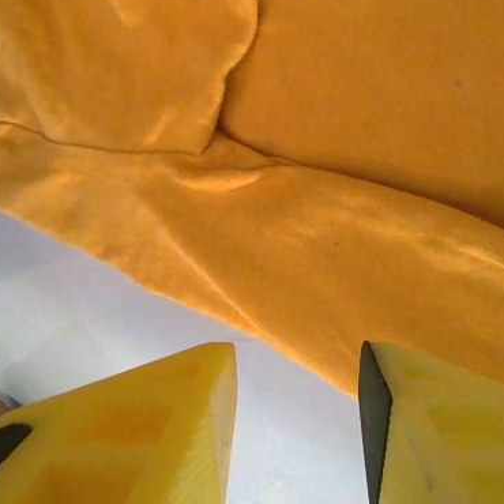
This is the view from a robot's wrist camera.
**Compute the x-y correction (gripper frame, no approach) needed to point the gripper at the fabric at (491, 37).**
Right by 5.0 centimeters, then up by 4.2 centimeters.

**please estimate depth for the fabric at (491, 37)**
About 14.0 centimeters.

